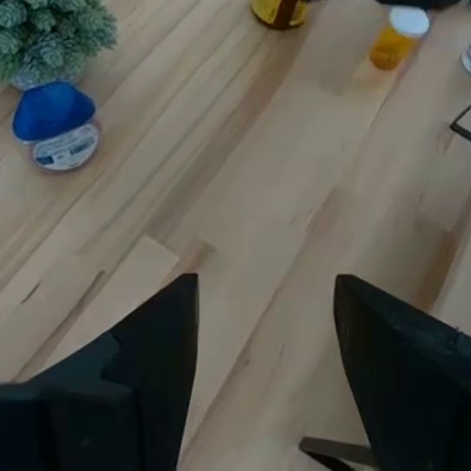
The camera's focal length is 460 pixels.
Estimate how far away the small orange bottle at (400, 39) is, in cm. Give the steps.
Real size ≈ 4.1 cm
Edge pixels: (382, 30), (414, 46)
Size in the image = √((414 - 382)² + (46 - 30)²) = 36 px
Depth = focal length · real size / size in the image = 460 · 4.1 / 36 = 52.4 cm
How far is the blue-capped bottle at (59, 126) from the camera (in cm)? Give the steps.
Real size ≈ 6.9 cm
Edge pixels: (16, 136), (96, 118)
Size in the image = √((96 - 16)² + (136 - 118)²) = 82 px
Depth = focal length · real size / size in the image = 460 · 6.9 / 82 = 38.7 cm
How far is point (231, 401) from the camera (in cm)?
40.0
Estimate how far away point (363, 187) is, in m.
0.50
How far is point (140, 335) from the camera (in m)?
0.07
